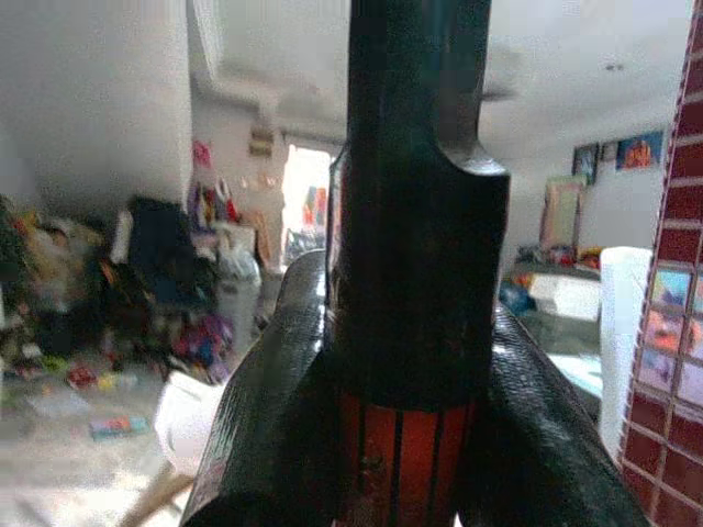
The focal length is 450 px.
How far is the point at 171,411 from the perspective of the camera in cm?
89.7

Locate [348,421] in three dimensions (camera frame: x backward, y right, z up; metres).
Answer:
(-0.060, -0.001, -0.021)

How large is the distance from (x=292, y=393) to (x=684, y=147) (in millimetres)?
670

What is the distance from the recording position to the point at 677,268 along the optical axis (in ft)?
1.757

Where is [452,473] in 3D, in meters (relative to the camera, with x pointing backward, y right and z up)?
(-0.060, 0.013, -0.028)

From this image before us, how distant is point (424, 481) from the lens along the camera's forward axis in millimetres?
60

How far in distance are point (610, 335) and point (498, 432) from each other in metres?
0.931

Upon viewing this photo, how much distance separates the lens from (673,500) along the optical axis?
493mm

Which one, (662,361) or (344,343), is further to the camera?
(662,361)

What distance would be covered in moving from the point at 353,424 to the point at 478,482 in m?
0.017

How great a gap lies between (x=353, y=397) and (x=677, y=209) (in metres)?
0.638

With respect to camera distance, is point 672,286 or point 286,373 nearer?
point 286,373

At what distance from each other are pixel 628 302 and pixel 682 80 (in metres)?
0.413

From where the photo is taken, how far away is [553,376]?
0.061 metres

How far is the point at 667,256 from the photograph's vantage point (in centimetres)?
55.2

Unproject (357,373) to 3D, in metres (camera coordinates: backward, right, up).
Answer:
(-0.059, 0.000, -0.014)

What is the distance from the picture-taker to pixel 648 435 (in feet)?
1.745

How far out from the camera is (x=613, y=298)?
84.8 centimetres

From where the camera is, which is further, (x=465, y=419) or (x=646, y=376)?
(x=646, y=376)

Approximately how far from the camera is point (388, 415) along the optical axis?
0.192 feet
